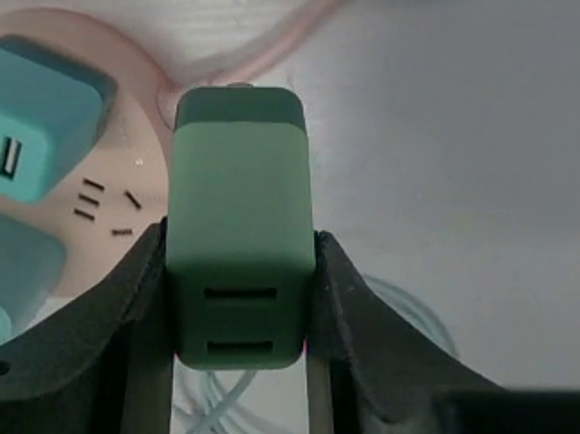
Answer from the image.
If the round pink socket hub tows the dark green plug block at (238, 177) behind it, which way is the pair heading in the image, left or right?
left
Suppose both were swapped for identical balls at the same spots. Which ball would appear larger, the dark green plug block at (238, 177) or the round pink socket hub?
the dark green plug block
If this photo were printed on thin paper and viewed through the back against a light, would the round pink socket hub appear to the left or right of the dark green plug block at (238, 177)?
right
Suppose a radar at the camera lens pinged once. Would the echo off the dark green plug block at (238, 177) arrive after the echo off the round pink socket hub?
no
